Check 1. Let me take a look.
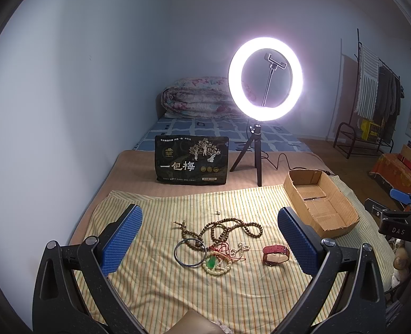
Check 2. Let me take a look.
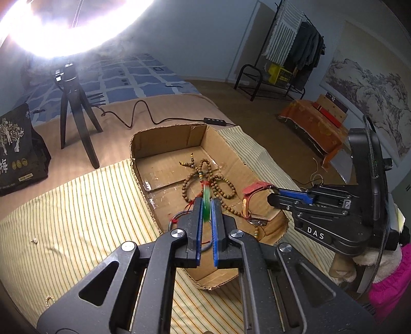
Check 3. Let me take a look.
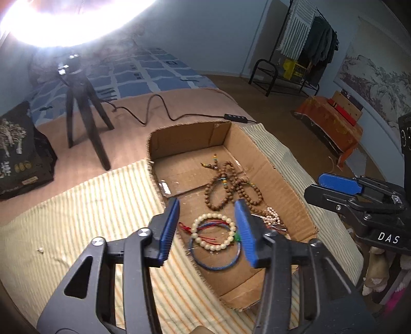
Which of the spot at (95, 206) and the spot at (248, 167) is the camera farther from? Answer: the spot at (248, 167)
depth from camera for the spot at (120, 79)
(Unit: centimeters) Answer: 51.8 centimetres
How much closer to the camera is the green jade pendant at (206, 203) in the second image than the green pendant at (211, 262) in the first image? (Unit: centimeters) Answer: 18.5 centimetres
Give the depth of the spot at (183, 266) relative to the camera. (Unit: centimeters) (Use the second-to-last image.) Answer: 6.7 centimetres
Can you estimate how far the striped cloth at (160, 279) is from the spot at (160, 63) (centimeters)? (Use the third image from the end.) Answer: 138.4 centimetres
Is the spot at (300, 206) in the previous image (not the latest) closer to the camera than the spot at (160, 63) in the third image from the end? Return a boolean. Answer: true
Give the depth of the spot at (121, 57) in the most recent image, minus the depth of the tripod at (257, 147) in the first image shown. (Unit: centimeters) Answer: 19.4 centimetres
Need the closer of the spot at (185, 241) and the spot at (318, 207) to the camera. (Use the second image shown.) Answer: the spot at (185, 241)
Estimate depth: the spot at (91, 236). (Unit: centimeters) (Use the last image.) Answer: 16.0 centimetres
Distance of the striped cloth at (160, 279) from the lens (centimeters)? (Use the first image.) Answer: 26.2 centimetres
